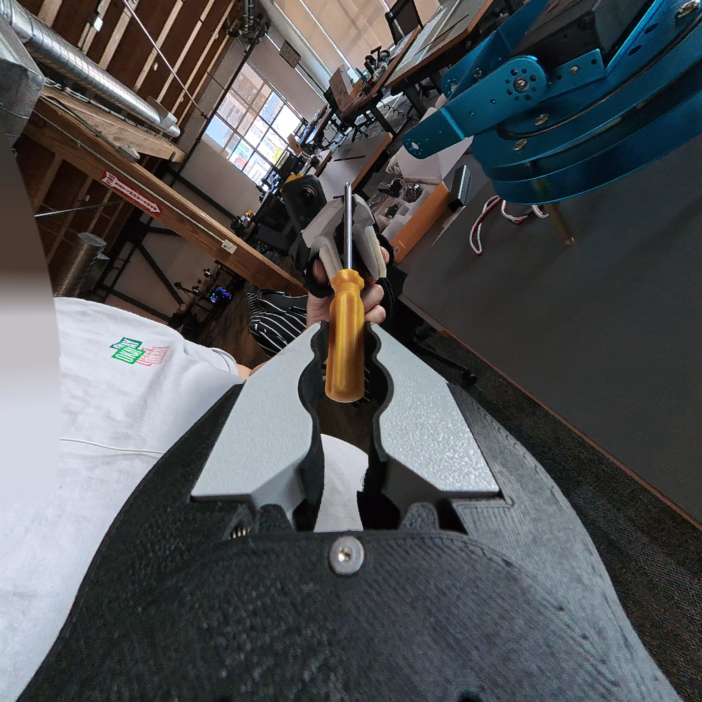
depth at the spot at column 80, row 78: 107 inches
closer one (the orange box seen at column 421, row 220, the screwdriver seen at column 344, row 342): the screwdriver
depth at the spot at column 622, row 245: 6 inches
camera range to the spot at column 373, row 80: 122 inches
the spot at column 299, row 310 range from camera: 48 inches
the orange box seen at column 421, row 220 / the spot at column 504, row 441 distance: 43 inches
